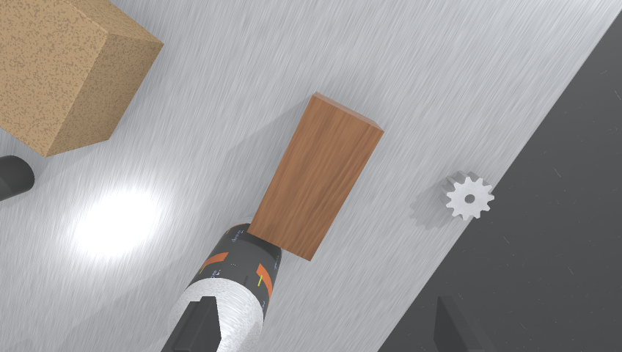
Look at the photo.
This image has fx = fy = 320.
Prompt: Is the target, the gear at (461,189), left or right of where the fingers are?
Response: Right

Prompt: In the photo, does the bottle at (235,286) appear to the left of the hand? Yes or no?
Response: Yes

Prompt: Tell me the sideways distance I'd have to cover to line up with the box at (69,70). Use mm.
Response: 173 millimetres left

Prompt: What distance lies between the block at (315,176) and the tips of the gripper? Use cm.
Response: 12.2 centimetres

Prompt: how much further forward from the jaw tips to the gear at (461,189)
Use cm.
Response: 15.2 centimetres

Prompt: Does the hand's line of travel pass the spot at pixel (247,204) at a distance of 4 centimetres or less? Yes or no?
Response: No

